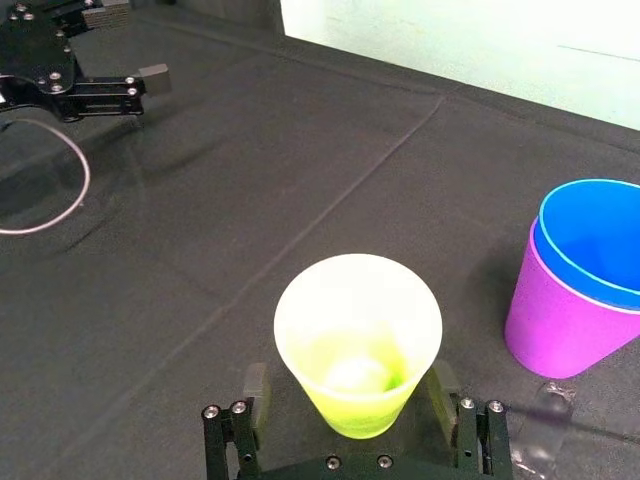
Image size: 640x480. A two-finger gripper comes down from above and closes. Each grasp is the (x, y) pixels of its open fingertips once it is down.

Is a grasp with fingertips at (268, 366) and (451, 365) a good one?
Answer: Yes

